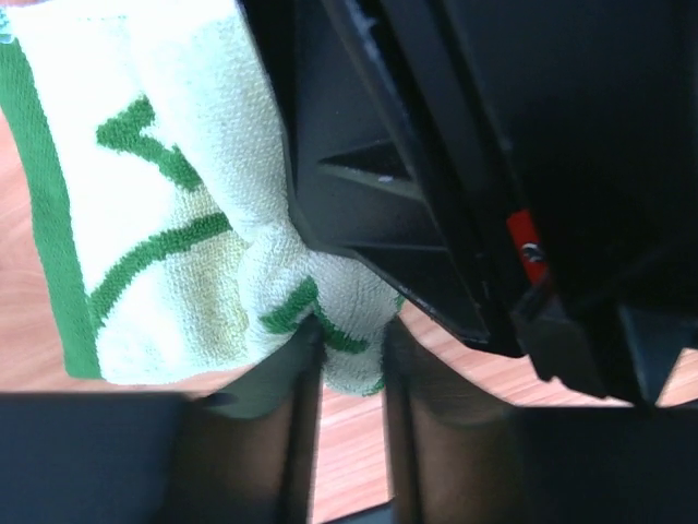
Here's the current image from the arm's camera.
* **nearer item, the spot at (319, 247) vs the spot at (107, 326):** The spot at (319, 247).
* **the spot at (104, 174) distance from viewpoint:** 128 mm.
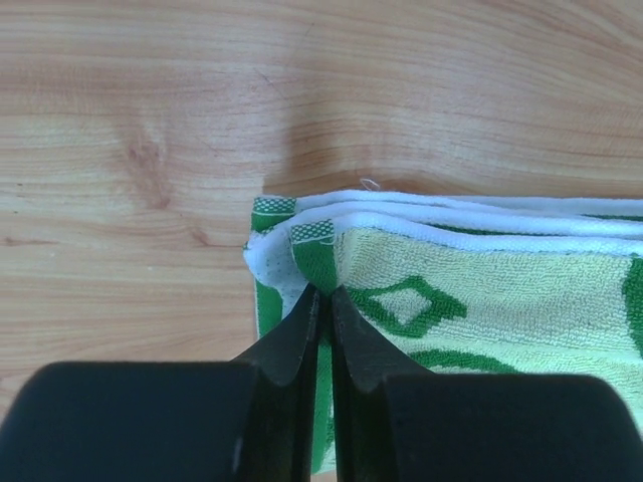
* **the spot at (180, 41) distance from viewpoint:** 120 mm.
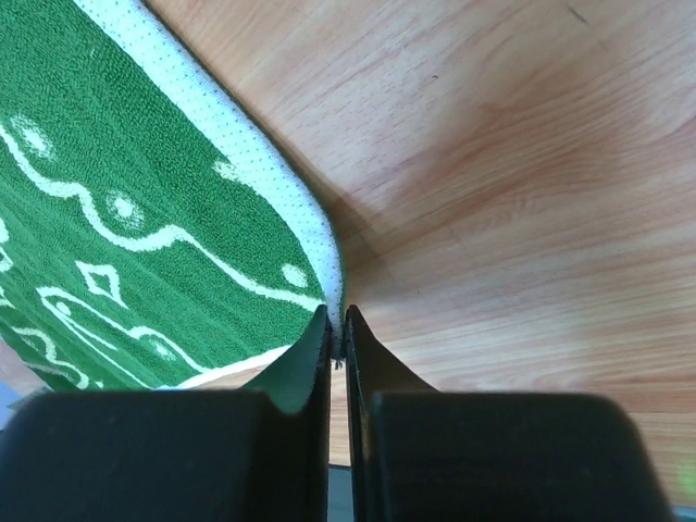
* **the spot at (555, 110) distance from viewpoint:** 87 mm.
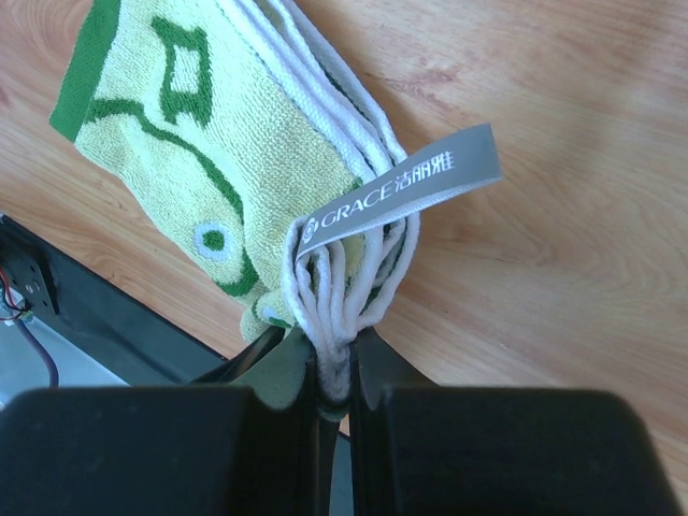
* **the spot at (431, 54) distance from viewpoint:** 122 mm.
